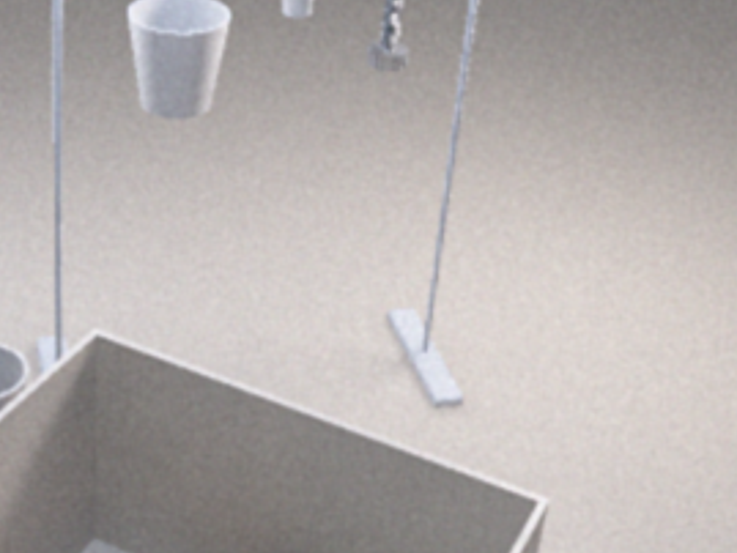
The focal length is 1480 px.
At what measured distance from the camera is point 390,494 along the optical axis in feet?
3.684

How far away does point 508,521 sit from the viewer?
108.7cm

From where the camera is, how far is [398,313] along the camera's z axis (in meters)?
1.623

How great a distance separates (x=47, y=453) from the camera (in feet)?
3.811

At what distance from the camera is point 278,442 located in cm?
114.7

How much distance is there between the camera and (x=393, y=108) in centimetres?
207.8

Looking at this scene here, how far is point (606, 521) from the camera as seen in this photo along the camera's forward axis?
54.87 inches
